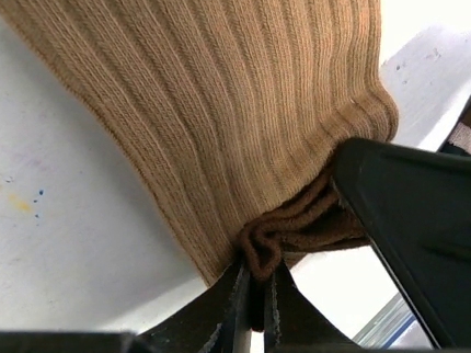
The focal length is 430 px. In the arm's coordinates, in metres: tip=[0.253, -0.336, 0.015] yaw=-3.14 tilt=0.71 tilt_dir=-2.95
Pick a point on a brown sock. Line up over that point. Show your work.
Brown sock: pixel (222, 60)
Where the gripper would land: (249, 251)
Error right in the picture ≈ -0.009 m
Error up in the picture ≈ 0.076 m
Picture right, in the arm's axes = (cos(yaw), sin(yaw)) = (cos(-3.14), sin(-3.14)) = (-1.000, -0.002)
Picture up, in the arm's axes = (-sin(yaw), cos(yaw)) = (0.002, -1.000)
Move = error right × picture right + error up × picture up = -0.009 × (-1.000, -0.002) + 0.076 × (0.002, -1.000) = (0.009, -0.076) m
New position = tip + move = (0.253, -0.336) + (0.009, -0.076) = (0.262, -0.412) m
Length of the move = √(0.009² + (-0.076)²) = 0.077 m
Already lined up (within 0.02 m)? 0.077 ≥ 0.02, so no
